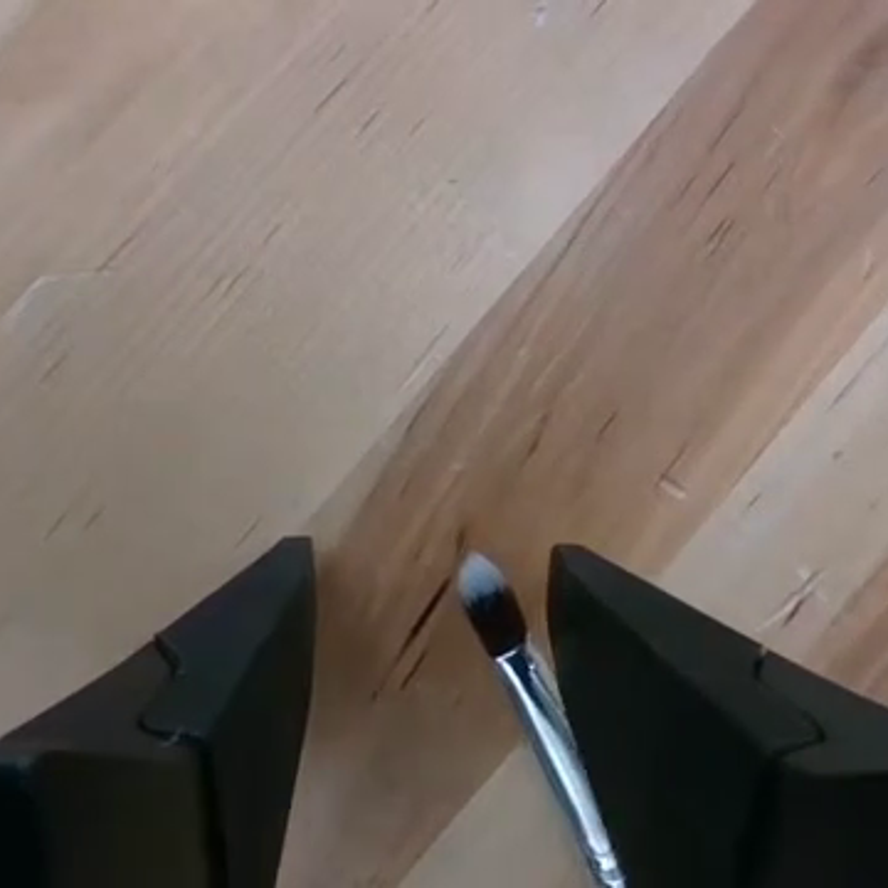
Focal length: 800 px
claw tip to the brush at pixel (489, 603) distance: 2.0 cm
